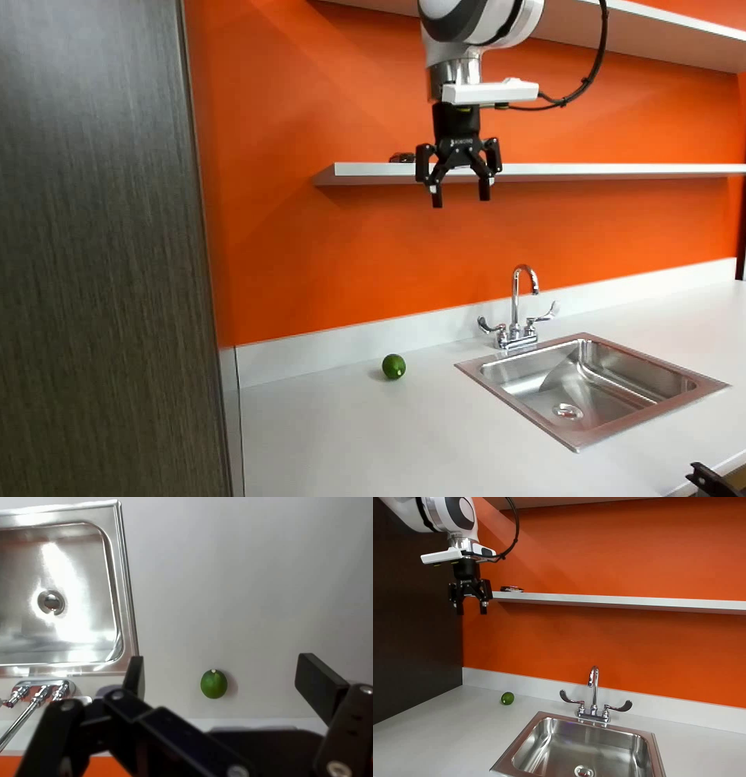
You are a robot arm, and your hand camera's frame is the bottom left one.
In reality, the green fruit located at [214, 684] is 61 millimeters wide.
